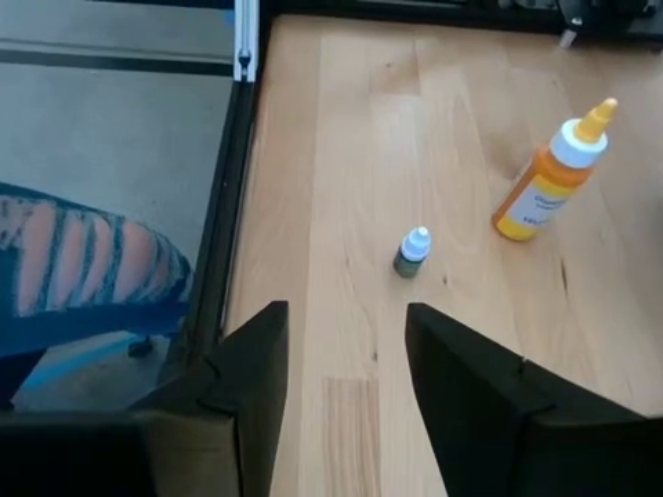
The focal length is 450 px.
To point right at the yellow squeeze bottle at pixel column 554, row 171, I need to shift 0.139 m to the right and 0.003 m up.
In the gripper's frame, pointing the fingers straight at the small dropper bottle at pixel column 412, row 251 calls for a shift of 0.054 m to the right and 0.049 m down.
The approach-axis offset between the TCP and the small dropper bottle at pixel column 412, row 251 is 0.174 m.
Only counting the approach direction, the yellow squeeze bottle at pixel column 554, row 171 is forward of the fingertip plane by 0.177 m.
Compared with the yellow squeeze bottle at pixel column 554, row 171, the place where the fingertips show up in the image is lower.
